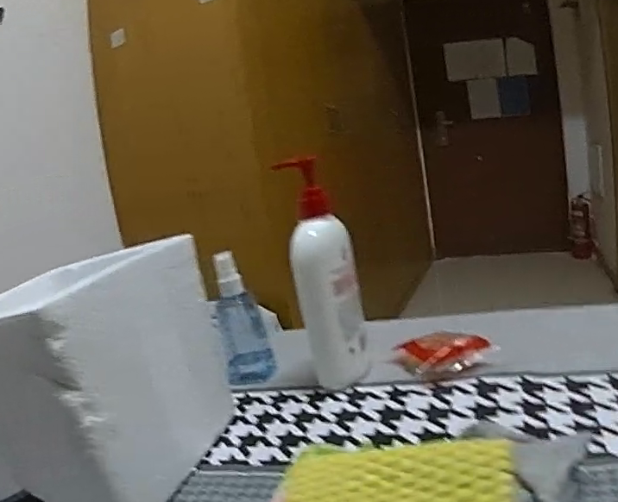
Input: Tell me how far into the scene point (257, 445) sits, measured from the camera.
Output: 388 mm
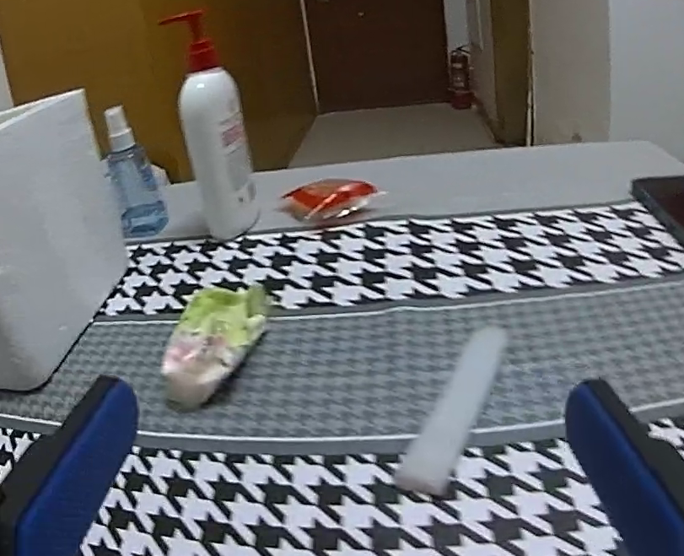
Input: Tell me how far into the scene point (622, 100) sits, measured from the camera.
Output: 1172 mm
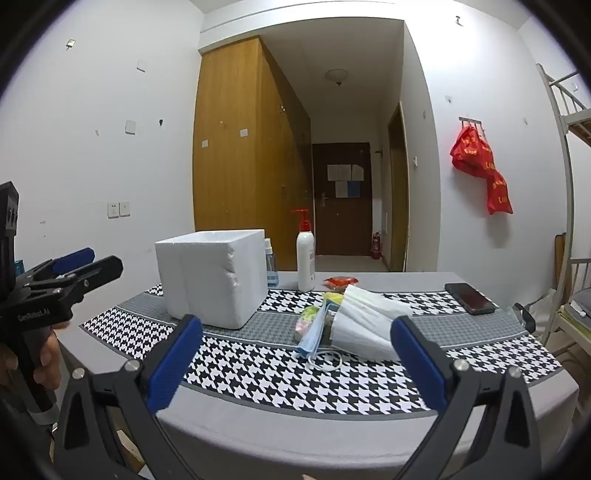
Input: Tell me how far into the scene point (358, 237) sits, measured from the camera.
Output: 3976 mm
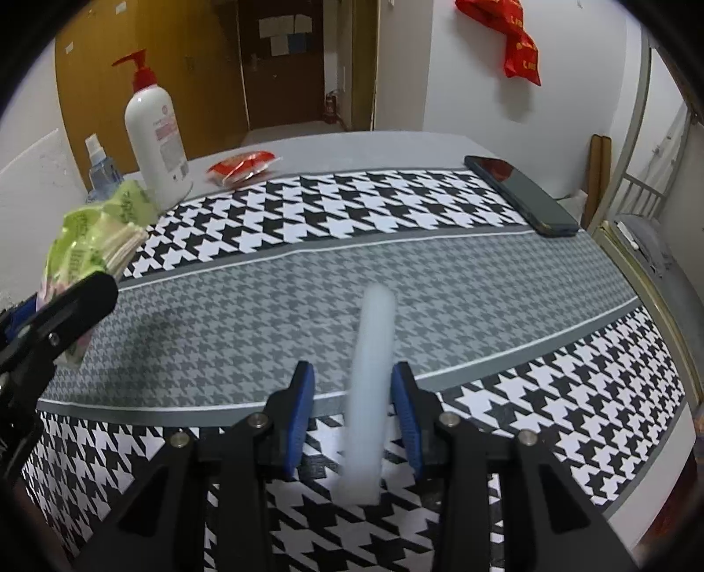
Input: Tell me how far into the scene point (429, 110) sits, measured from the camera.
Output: 962 mm
